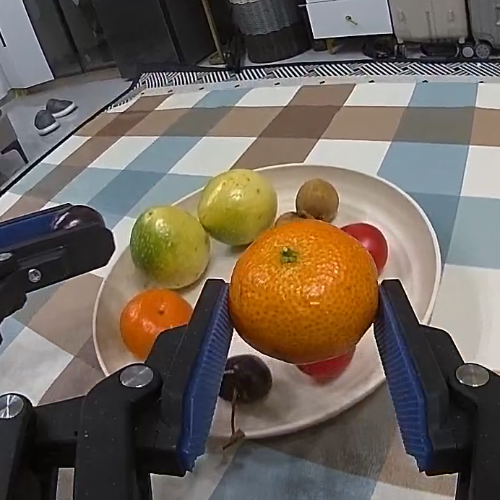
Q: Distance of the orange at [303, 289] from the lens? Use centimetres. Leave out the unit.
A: 10.7
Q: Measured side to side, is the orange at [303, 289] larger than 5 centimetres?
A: no
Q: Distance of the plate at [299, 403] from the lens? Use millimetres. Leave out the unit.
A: 188
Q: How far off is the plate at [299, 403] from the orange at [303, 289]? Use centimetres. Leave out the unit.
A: 11.0
